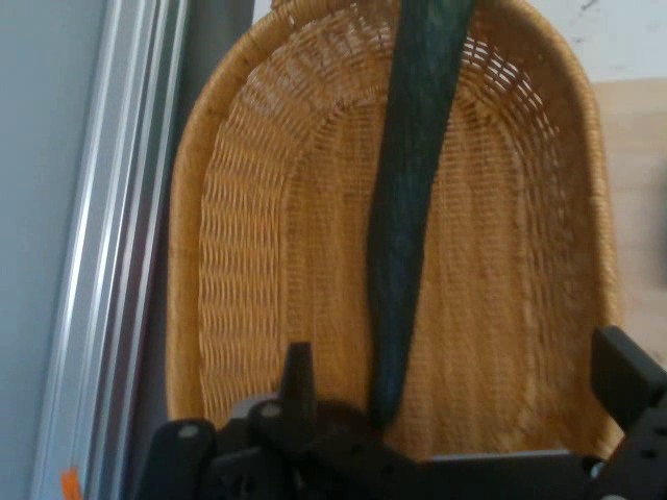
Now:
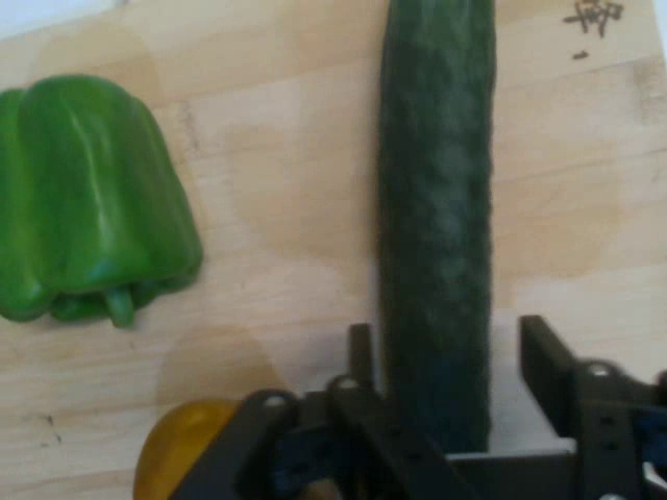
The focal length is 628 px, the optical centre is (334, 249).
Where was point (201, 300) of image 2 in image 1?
out of view
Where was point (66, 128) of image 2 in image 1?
out of view
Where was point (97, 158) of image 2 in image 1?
out of view
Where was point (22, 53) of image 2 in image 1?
out of view
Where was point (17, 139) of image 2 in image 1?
out of view
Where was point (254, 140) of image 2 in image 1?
out of view
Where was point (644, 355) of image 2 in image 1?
out of view
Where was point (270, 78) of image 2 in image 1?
out of view
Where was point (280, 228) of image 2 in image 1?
out of view
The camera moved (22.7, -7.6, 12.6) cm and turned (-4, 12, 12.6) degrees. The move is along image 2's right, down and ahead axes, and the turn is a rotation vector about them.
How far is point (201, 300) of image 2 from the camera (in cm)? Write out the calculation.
Same point in image 1: out of view, so can't triangulate
Estimated depth ≈ 24.2 cm
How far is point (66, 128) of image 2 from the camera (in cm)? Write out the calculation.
Same point in image 1: out of view, so can't triangulate
Estimated depth ≈ 20.2 cm
